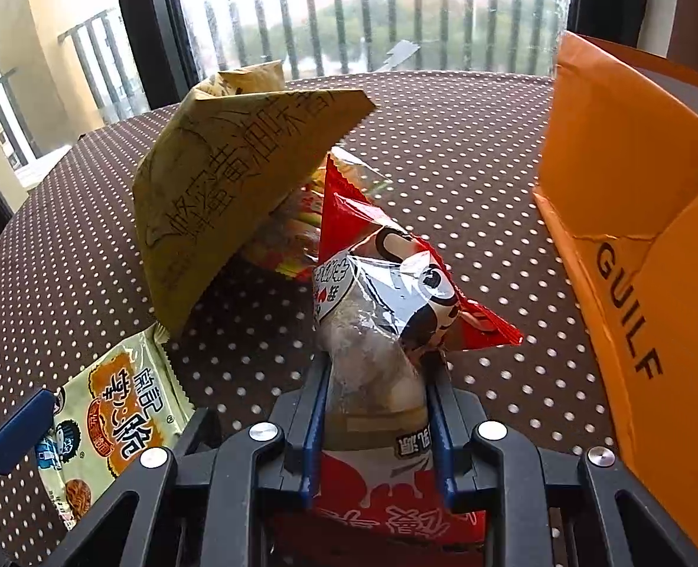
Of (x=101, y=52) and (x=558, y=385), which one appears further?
(x=101, y=52)

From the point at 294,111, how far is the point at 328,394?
11.9 cm

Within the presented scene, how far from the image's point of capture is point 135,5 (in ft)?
1.213

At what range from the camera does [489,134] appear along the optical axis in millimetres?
272

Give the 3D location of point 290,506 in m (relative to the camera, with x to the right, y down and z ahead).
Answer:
(-0.013, 0.048, 0.068)

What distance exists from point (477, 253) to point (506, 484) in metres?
0.147

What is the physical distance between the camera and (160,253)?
0.159m

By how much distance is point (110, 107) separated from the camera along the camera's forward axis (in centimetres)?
175.3

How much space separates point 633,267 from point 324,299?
116 mm

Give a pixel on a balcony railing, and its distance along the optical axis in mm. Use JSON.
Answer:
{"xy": [378, 20], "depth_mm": 495}

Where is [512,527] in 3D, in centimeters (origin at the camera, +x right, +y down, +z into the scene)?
(2.8, 4.4, 4.9)

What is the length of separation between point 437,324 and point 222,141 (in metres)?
0.120

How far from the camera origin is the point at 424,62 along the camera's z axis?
555 mm

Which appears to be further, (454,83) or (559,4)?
(559,4)

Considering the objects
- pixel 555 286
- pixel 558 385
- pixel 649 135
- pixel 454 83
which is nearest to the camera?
pixel 649 135

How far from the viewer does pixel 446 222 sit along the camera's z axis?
0.681 ft

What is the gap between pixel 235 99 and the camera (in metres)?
0.142

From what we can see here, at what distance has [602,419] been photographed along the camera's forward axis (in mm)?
122

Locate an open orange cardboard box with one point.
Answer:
[691, 244]
